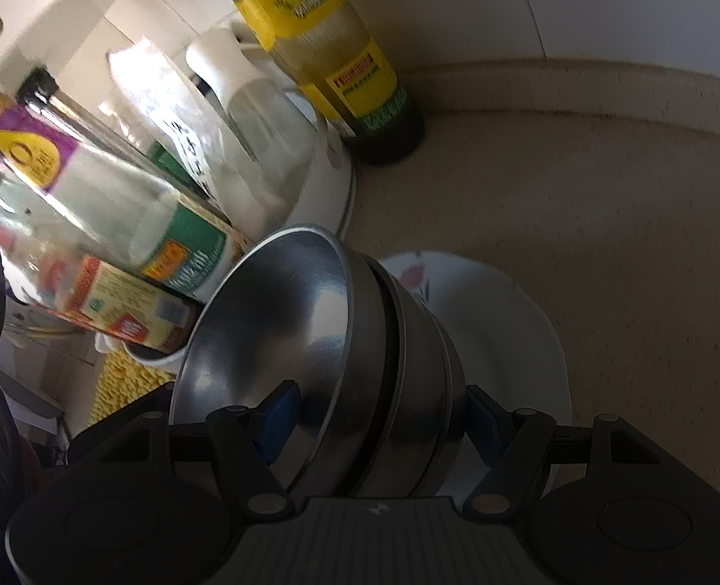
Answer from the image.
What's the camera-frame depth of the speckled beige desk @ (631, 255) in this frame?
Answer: ~0.178 m.
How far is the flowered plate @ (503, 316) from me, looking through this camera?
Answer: ~0.176 m.
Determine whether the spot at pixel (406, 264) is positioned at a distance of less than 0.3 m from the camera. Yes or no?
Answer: Yes.
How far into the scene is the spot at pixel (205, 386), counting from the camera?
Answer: ~0.162 m.
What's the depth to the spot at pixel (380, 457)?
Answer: ~0.093 m.
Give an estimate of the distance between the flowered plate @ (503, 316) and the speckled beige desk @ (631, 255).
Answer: ~0.093 m.
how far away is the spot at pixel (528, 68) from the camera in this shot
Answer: ~0.227 m.
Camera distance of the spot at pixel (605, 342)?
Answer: ~0.170 m.
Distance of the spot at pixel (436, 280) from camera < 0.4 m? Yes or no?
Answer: Yes.
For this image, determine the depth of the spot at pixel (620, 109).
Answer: ~0.207 m.
